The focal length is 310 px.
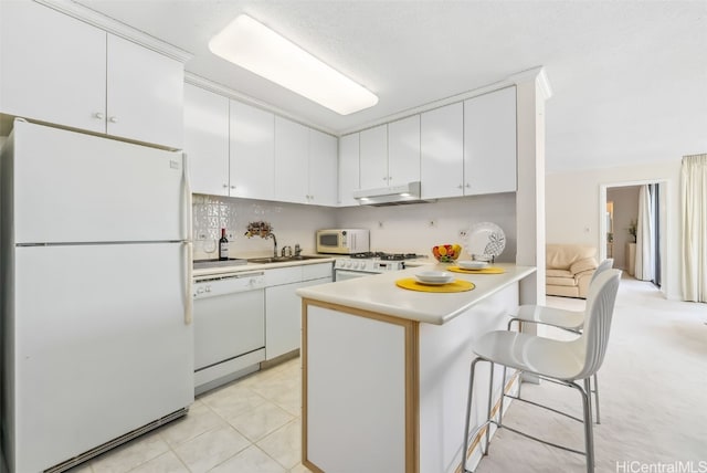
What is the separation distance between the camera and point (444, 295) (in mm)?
1231

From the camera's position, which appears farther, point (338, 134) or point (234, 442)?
point (338, 134)

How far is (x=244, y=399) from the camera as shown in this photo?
2.12 metres

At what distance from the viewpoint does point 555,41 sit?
6.12 ft

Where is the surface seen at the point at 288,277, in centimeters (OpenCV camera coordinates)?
(-58, 37, 272)

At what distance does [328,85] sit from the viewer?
2.35 metres

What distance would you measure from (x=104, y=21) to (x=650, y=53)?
3302 millimetres

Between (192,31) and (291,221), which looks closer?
(192,31)

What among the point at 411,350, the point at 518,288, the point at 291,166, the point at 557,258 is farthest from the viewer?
the point at 557,258

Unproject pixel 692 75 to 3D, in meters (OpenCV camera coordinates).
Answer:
(2.54, -1.20, 2.29)

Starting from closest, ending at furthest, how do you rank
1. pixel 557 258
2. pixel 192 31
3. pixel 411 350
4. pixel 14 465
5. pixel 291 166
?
pixel 411 350 < pixel 14 465 < pixel 192 31 < pixel 291 166 < pixel 557 258

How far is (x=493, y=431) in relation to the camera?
177cm

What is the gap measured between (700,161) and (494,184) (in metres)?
4.70

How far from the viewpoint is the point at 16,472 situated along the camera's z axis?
52.4 inches

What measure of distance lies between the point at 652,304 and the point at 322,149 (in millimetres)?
5431

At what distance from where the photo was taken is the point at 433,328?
4.00 feet

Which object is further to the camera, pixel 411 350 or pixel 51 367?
pixel 51 367

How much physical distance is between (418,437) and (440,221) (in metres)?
2.40

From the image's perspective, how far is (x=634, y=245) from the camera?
760 cm

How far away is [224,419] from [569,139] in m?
4.83

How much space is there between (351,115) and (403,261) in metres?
1.55

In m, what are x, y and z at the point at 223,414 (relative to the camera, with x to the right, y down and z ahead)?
(-0.82, 1.13, 1.94)

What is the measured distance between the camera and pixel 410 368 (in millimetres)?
1064
